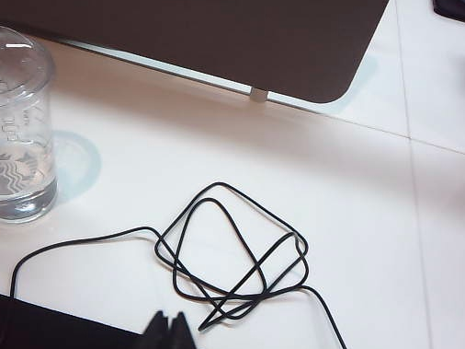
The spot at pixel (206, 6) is 12 centimeters above the work surface.
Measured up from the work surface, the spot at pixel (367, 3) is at 16 centimeters.
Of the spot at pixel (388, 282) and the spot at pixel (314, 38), the spot at pixel (388, 282) is lower.
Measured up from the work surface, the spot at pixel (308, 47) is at 10 centimeters.
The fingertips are 23 centimeters off the work surface.
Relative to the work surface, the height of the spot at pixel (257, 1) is 14 centimeters.
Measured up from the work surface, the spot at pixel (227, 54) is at 6 centimeters.
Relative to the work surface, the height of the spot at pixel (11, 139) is 11 centimeters.
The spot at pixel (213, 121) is 0 centimeters above the work surface.
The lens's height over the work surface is 33 centimeters.
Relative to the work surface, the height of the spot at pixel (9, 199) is 4 centimeters.
